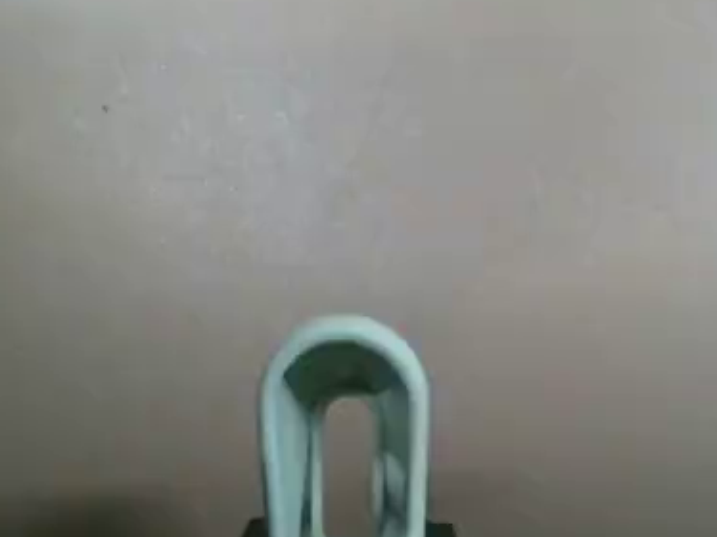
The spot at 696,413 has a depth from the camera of 23 centimeters.
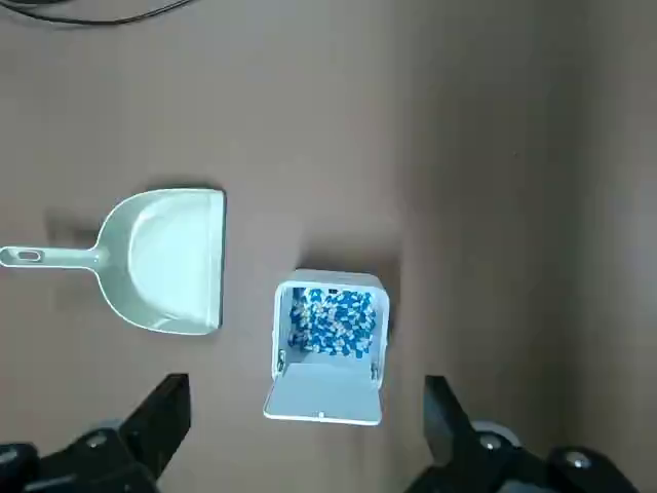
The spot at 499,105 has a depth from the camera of 59 centimeters.
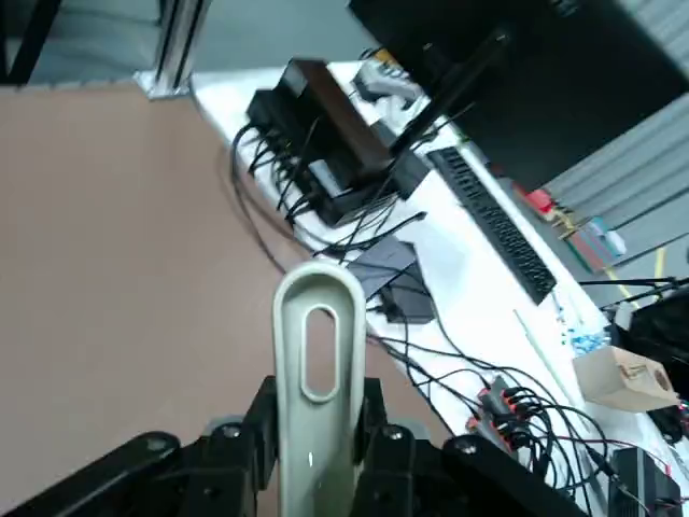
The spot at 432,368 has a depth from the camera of 68 centimeters.
